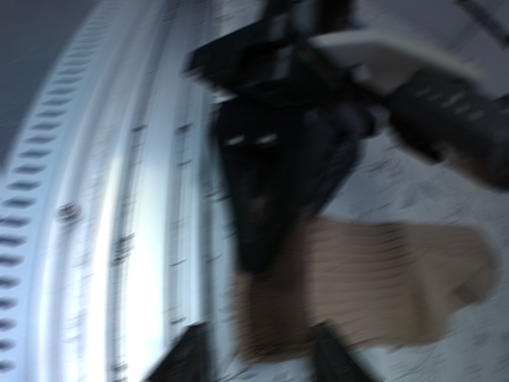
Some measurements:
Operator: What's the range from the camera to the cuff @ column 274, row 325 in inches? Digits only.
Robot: 4.5
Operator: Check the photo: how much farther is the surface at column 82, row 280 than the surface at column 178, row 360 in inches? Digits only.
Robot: 1.9
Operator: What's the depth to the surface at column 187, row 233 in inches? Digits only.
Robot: 5.9
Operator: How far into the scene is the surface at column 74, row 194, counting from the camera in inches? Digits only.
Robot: 5.3
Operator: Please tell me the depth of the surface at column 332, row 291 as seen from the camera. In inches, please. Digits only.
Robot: 5.9
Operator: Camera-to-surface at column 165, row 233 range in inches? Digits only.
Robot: 5.7
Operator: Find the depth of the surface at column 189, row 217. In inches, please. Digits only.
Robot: 6.1
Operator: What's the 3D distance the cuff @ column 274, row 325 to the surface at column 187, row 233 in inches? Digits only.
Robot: 2.6
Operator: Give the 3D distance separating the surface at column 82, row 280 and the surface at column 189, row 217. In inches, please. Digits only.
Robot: 2.7
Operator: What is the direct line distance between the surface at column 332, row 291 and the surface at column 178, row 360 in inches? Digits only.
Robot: 4.2
